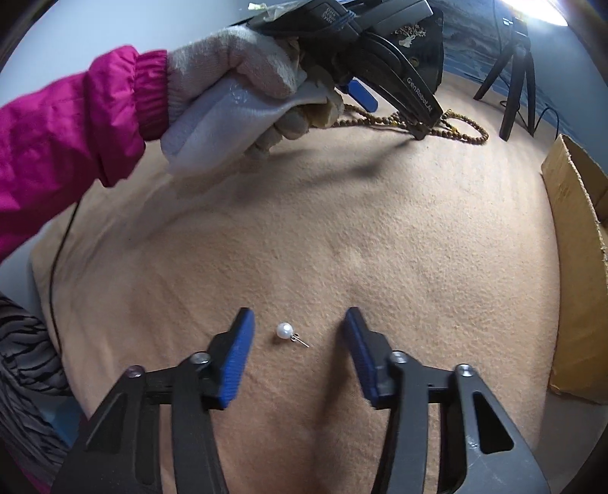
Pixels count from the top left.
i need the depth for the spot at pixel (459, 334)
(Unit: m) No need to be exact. 0.11 metres.
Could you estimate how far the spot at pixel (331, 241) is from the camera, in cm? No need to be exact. 15 centimetres.
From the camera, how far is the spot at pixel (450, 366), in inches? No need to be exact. 4 inches.
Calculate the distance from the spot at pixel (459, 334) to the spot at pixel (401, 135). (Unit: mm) 191 millimetres.
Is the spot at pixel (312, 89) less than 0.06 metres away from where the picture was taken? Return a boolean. False
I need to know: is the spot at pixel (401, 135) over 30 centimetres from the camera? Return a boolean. False
